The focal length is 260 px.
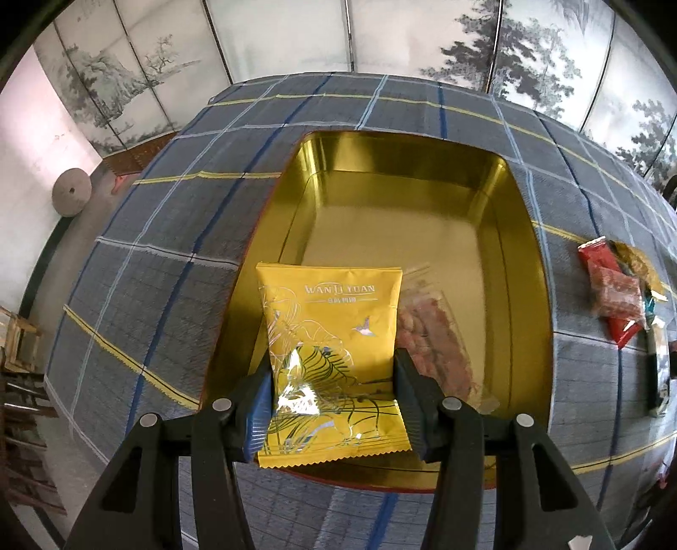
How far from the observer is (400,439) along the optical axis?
0.340 feet

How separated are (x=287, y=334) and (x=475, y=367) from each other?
0.125 metres

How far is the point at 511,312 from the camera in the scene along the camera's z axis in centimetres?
15.8

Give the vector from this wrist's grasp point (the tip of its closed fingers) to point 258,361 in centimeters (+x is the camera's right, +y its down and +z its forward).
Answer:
(-5.1, 1.3, 2.9)

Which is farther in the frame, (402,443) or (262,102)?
(262,102)

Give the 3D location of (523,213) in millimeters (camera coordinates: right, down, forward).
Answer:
(130, -52, 143)

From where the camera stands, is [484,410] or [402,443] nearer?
[402,443]

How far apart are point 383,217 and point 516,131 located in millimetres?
299

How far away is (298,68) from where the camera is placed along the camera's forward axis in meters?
0.723

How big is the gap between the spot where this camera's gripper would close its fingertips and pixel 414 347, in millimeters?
43

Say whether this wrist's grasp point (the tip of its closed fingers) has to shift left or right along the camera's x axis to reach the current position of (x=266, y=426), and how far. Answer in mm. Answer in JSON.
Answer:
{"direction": "left", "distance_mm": 27}

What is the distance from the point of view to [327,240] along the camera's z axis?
0.204 meters

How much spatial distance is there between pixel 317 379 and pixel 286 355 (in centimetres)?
1.6

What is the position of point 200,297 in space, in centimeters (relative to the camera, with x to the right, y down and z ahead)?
(-11.0, 0.8, 19.0)

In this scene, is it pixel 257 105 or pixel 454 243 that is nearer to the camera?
pixel 454 243

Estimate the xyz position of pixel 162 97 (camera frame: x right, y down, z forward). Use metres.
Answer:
(-0.875, -0.951, 0.813)

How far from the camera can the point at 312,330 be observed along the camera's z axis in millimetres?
108

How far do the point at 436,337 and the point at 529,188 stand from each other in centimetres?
22.3

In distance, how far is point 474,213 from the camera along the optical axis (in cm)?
20.5

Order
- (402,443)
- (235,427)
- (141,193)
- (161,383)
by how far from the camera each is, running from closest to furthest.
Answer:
(235,427)
(402,443)
(161,383)
(141,193)

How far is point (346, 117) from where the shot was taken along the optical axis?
0.292m

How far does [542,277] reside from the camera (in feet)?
0.390

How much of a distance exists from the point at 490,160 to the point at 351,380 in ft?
0.673

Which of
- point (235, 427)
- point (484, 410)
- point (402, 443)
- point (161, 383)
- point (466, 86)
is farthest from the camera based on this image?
point (466, 86)

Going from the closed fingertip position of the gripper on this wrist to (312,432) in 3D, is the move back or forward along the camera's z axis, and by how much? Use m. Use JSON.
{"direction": "back", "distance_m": 0.029}

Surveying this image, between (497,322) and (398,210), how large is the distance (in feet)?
0.394

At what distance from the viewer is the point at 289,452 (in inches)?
3.79
